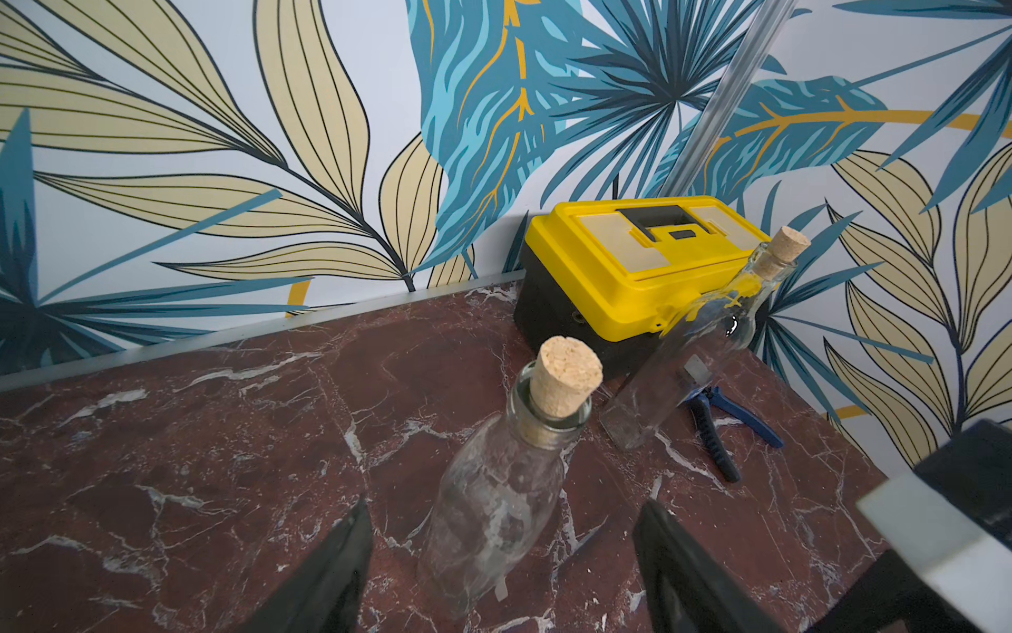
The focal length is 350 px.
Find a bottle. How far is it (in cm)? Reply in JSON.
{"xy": [493, 494], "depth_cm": 16.1}
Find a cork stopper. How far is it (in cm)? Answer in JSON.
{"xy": [567, 372], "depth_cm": 11.8}
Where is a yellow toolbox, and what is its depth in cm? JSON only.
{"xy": [641, 268], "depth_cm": 36.9}
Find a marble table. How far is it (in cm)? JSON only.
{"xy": [164, 466], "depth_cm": 30.6}
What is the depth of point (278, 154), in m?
0.341
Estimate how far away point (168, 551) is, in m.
0.271
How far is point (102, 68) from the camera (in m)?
0.252
